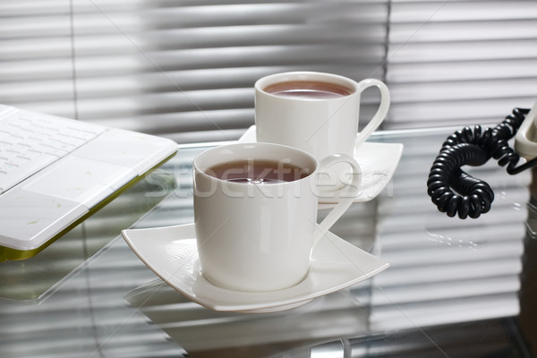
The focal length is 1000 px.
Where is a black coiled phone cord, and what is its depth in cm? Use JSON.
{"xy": [473, 156], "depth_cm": 83.1}
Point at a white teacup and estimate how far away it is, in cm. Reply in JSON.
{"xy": [259, 215], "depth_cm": 60.2}
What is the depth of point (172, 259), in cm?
65.1
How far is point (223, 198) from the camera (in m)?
0.600
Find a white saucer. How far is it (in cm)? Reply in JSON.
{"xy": [199, 290], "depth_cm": 61.9}
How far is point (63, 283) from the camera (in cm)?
66.2
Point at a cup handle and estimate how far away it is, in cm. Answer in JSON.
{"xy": [343, 195], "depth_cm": 66.7}
